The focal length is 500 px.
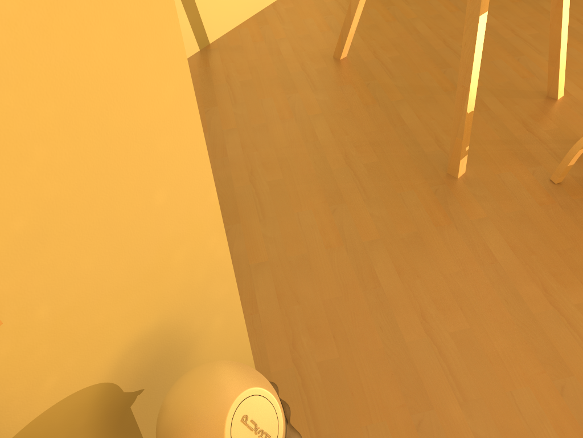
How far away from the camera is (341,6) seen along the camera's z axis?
310 centimetres

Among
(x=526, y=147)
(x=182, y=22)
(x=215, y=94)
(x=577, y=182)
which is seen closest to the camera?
(x=577, y=182)

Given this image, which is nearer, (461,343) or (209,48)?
(461,343)

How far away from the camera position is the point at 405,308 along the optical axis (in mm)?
1511

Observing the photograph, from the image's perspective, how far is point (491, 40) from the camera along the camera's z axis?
2673 mm

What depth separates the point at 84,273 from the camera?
0.73 m

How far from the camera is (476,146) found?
204 cm

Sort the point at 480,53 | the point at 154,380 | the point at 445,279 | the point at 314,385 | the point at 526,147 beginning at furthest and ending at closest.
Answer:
the point at 526,147
the point at 480,53
the point at 445,279
the point at 314,385
the point at 154,380

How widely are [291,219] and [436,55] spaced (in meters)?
1.37

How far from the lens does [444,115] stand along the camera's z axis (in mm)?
2209

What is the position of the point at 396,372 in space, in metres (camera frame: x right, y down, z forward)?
(0.28, 0.41, 1.37)

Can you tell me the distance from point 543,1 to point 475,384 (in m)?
2.57

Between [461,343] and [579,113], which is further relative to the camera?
[579,113]

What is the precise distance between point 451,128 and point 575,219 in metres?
0.64

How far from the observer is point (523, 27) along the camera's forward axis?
275cm

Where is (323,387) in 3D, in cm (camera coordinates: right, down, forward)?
(9, 45, 135)

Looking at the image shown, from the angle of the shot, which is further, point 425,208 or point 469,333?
point 425,208

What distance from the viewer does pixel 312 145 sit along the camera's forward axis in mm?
2111

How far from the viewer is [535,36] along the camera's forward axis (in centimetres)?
267

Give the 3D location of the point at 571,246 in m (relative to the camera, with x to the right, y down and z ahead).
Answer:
(0.91, 0.09, 1.64)

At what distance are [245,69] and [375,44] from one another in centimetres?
72

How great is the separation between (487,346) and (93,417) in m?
1.04

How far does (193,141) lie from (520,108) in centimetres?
185
